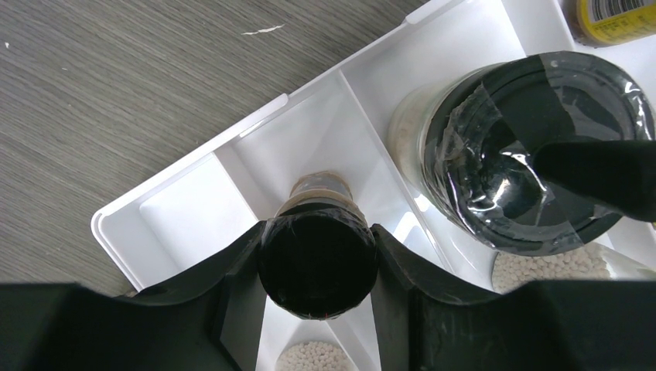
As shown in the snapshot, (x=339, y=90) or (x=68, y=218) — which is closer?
(x=339, y=90)

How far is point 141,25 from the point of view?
20.0 centimetres

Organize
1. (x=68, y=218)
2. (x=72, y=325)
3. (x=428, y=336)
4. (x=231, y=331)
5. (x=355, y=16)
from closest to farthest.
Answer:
(x=72, y=325) < (x=428, y=336) < (x=231, y=331) < (x=355, y=16) < (x=68, y=218)

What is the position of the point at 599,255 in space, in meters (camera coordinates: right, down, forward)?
(0.157, 0.038, 0.188)

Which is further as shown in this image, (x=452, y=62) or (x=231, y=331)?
(x=452, y=62)

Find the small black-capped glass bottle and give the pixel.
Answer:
(317,266)

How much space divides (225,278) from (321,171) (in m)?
0.135

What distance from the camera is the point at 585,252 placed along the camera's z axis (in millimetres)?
191

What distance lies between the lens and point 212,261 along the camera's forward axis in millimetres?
97

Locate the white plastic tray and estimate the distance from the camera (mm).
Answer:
(181, 205), 221 mm

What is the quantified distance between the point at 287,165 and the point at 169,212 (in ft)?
0.284

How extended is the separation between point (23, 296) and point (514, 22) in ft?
0.769

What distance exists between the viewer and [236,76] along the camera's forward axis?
0.205 metres

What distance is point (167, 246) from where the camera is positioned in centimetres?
22.7

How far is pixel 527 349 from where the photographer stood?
1.50 inches

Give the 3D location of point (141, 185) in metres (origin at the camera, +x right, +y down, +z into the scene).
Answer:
(-0.098, -0.002, 0.180)

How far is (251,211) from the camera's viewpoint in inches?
8.21

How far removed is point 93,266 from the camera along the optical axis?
0.236m

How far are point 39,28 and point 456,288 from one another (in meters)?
0.269
